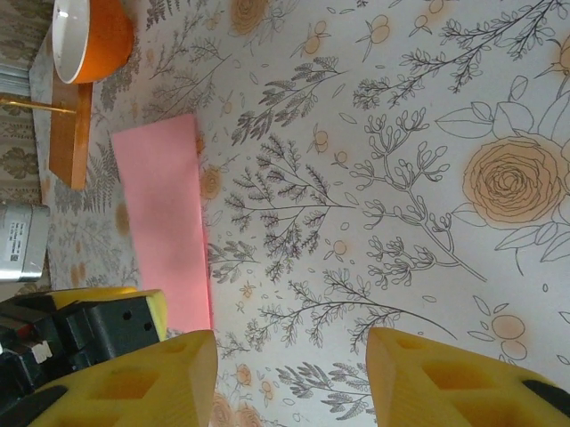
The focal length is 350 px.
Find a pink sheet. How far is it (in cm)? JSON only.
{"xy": [157, 157], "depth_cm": 35.8}
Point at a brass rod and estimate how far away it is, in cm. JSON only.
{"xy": [28, 104], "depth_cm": 47.5}
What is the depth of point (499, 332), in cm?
15.7
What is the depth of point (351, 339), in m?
0.21
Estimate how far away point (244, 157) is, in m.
0.27
